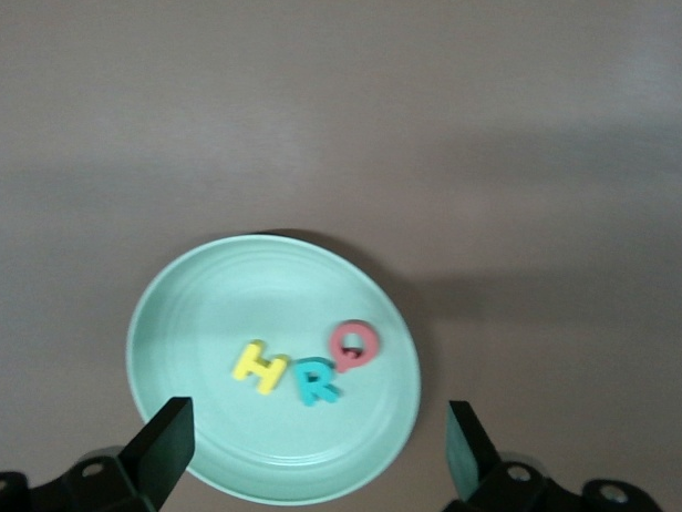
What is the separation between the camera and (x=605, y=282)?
0.890 ft

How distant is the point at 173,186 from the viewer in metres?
0.292

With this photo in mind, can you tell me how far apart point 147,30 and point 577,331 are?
1.111 ft

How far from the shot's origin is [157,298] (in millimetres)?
289

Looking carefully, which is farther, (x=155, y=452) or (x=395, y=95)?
(x=395, y=95)

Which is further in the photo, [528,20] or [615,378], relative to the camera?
[615,378]

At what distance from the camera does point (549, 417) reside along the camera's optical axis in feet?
0.973

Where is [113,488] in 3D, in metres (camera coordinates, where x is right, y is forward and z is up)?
(-0.055, 0.102, -0.056)

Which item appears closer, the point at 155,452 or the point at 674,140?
the point at 155,452

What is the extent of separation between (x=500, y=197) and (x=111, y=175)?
260mm

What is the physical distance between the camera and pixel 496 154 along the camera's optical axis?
0.861 ft

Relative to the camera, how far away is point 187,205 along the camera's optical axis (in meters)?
0.293

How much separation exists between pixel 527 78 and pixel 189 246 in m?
0.242

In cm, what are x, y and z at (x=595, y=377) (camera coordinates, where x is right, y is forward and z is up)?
(17.3, 28.6, -8.3)

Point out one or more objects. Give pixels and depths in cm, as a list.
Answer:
- glossy round mint plate [177, 309]: 30.1 cm

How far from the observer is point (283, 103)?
0.271 metres

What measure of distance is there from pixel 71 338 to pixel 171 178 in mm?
152

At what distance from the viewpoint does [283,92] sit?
0.269 m
